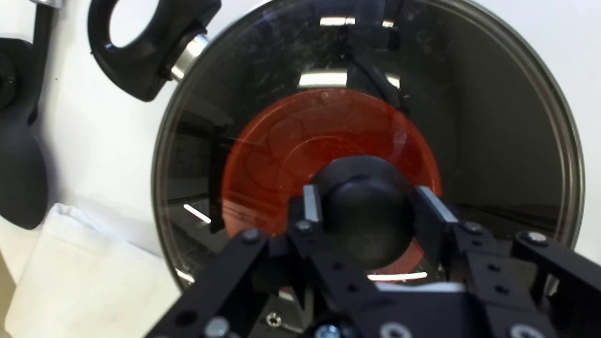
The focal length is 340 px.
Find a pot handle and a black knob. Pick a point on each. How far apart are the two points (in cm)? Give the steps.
Pot handle: at (146, 52), depth ~ 19.9 cm
Black knob: at (366, 211), depth ~ 15.5 cm
Gap in the image plane ~ 14.7 cm
Depth gap = 19.9 - 15.5 = 4.4 cm
Distance = sqrt(gap in the image plane**2 + depth gap**2) = sqrt(14.7**2 + 4.4**2) = 15.3 cm
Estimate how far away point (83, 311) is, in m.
0.315
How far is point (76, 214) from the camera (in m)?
0.321
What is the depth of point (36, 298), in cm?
32.1
